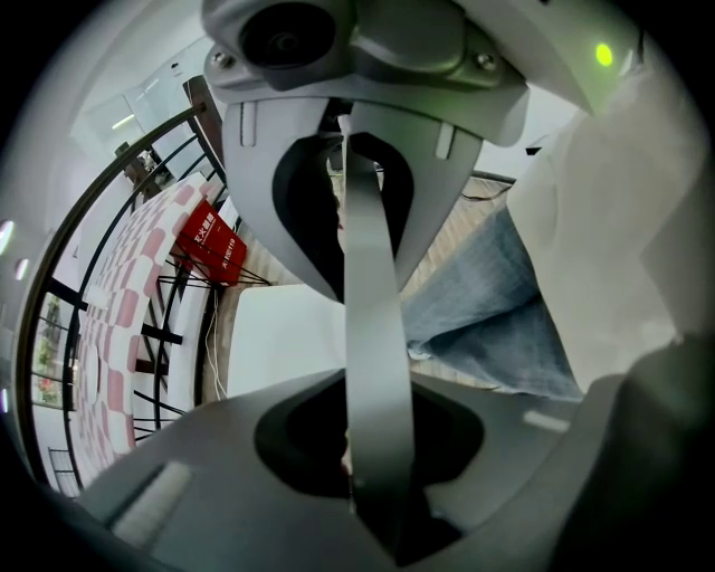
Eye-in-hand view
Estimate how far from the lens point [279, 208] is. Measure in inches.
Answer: 2.4
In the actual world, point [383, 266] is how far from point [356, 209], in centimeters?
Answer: 3.9
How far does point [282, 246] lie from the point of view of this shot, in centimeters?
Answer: 7.3
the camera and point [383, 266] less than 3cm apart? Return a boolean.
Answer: false
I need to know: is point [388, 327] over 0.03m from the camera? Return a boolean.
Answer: true
